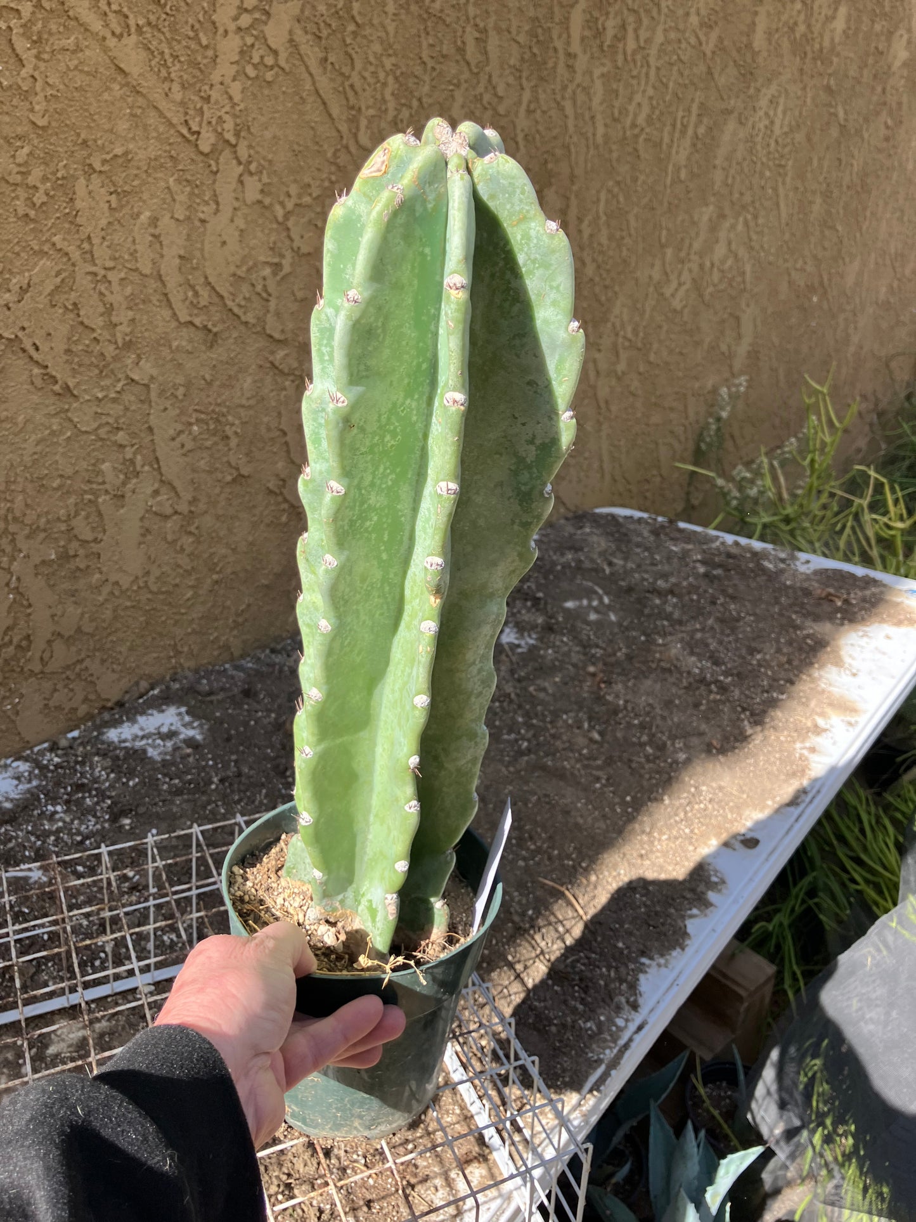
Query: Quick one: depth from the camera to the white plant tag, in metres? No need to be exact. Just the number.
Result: 0.70
